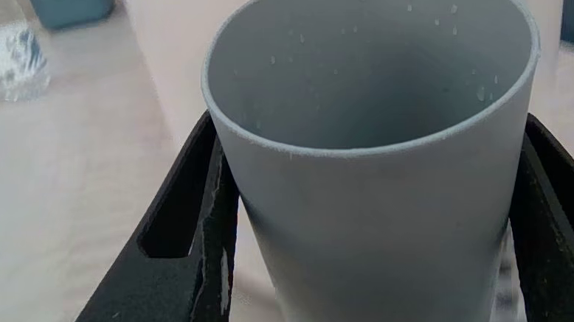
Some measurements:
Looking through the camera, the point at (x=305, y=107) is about 13.7 cm away.
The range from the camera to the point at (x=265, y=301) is 25.4 cm.
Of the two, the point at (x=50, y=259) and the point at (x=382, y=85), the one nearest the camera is the point at (x=382, y=85).
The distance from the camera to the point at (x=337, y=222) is 8.4 cm.
